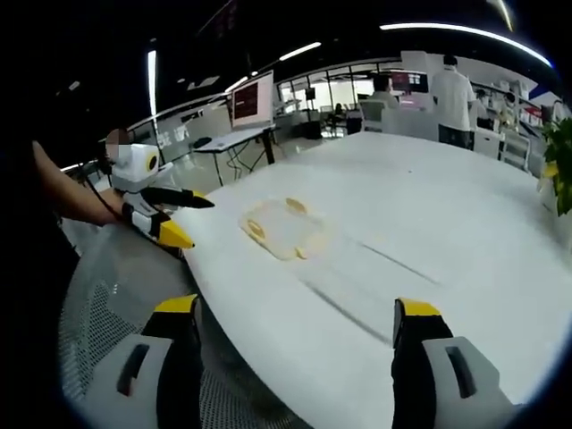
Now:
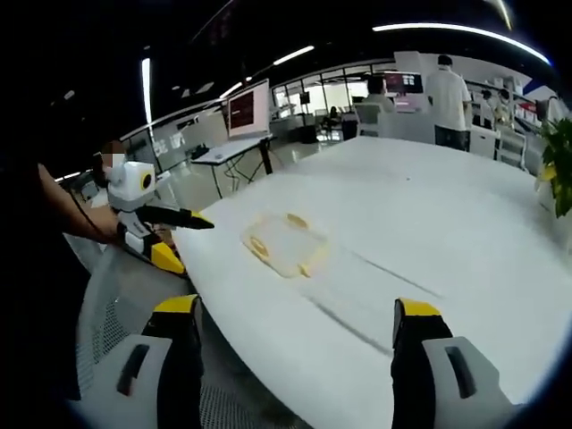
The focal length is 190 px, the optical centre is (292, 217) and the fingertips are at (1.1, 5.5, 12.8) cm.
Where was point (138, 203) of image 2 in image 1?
[143, 184]
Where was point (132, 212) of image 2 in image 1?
[138, 193]
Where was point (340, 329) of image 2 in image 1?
[337, 315]
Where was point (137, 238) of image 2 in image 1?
[144, 216]
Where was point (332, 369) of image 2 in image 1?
[327, 358]
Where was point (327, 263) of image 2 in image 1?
[325, 246]
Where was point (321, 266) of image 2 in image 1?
[318, 249]
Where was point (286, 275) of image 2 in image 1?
[282, 258]
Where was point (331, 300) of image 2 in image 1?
[327, 284]
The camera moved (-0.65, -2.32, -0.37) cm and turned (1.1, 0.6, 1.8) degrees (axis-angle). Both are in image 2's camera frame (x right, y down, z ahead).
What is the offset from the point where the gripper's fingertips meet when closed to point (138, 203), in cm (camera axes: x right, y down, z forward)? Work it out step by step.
In image 1: (143, 184)
Lens distortion: too large to triangulate
Depth ≈ 21.3 cm
Right of the camera ≈ -23.1 cm
Down from the camera ≈ -2.1 cm
Offset = (right, down, depth) - fingertips = (-23.1, -2.1, 21.3) - (1.1, 5.5, 12.8) = (-24.2, -7.6, 8.5) cm
Between the fingers? no
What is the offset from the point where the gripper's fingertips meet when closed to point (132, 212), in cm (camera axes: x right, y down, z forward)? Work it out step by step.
In image 1: (138, 193)
Lens distortion: too large to triangulate
Depth ≈ 20.3 cm
Right of the camera ≈ -23.3 cm
Down from the camera ≈ -0.8 cm
Offset = (right, down, depth) - fingertips = (-23.3, -0.8, 20.3) - (1.1, 5.5, 12.8) = (-24.4, -6.3, 7.5) cm
Between the fingers? no
